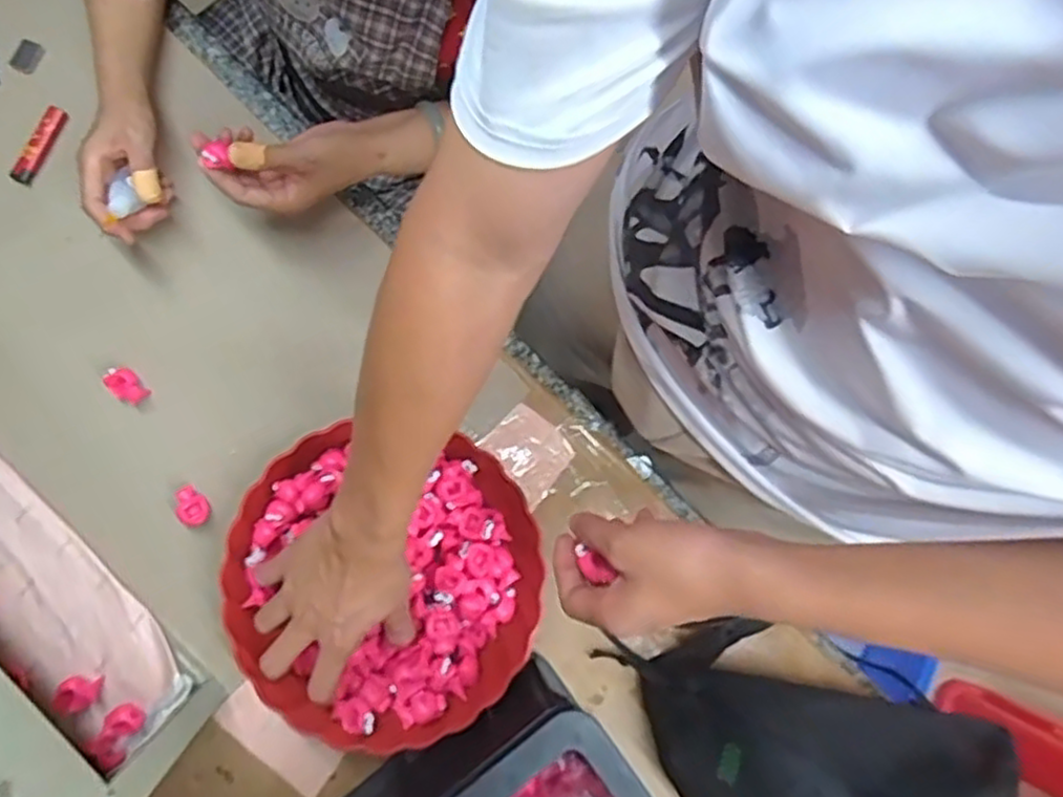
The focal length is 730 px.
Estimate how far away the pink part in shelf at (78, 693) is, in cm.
57.1
